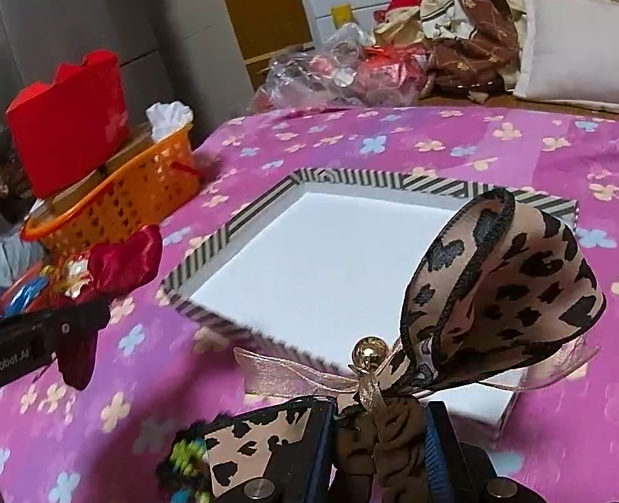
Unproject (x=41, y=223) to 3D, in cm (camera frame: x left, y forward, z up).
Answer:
(42.4, 51.3, 6.2)

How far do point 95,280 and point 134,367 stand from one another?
144 mm

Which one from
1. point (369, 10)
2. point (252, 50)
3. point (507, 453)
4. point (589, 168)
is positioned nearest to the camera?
point (507, 453)

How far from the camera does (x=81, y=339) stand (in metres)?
0.201

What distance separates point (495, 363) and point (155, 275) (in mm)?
187

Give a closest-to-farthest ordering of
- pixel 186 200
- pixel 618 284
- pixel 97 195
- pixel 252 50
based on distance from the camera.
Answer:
pixel 618 284 < pixel 97 195 < pixel 186 200 < pixel 252 50

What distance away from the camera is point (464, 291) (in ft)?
0.278

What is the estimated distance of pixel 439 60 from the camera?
0.813 m

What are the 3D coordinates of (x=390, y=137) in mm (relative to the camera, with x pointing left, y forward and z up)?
(-123, 598, 184)

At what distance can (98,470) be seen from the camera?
251mm

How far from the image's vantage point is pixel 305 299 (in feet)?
1.088

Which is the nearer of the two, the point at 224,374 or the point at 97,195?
the point at 224,374

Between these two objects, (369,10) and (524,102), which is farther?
(369,10)

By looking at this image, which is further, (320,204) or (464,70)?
(464,70)

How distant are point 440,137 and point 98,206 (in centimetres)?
50.1

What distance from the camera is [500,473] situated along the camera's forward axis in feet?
0.542

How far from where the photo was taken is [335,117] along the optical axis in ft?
2.590

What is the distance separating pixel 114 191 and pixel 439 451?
56.0 centimetres

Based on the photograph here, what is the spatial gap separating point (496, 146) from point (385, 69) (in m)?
0.481

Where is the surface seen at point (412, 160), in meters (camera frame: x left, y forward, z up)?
(-0.134, 0.506, 0.126)

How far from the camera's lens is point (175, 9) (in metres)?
1.423

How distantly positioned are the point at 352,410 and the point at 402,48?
0.998 m

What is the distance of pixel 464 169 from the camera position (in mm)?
416
